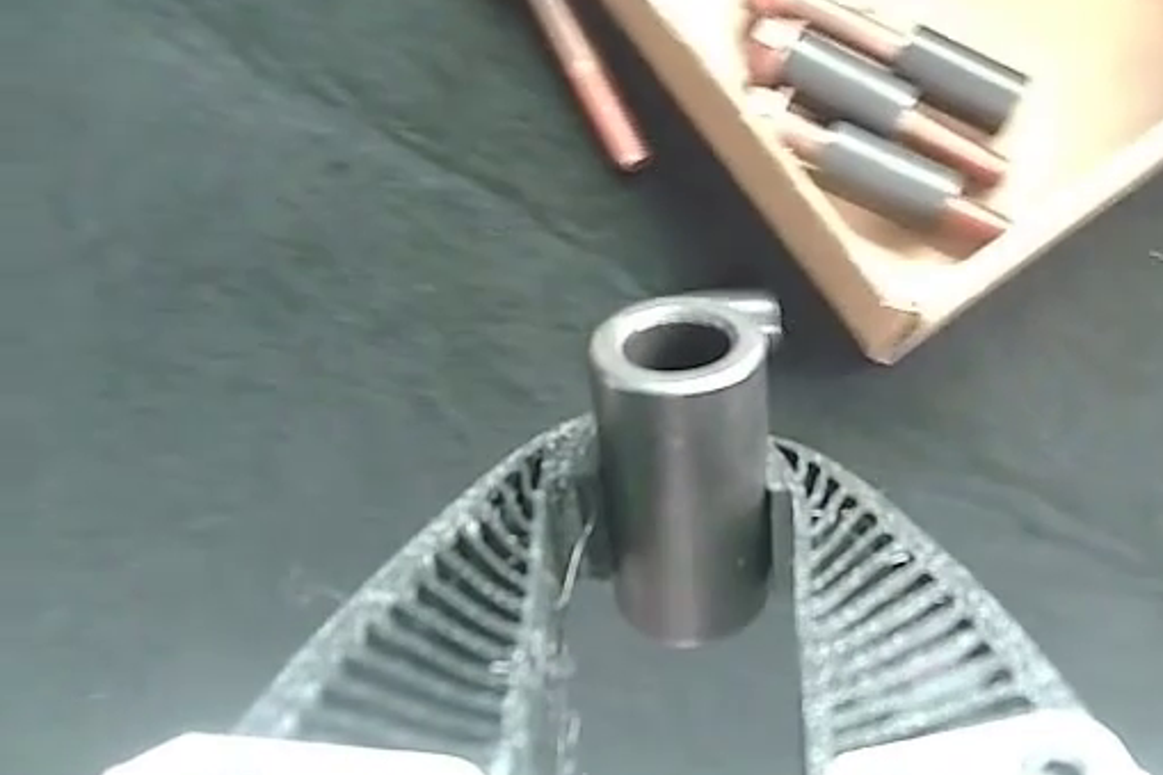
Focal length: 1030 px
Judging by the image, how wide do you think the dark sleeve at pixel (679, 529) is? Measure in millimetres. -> approx. 20 millimetres
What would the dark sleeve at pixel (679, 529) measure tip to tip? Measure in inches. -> approx. 1.7 inches
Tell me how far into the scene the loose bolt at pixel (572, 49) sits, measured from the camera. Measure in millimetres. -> approx. 299 millimetres
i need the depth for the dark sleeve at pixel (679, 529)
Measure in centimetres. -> approx. 12.0 centimetres
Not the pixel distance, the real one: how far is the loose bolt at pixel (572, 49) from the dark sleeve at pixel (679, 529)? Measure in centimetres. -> approx. 20.6 centimetres
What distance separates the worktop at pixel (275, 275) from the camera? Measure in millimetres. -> approx. 278 millimetres
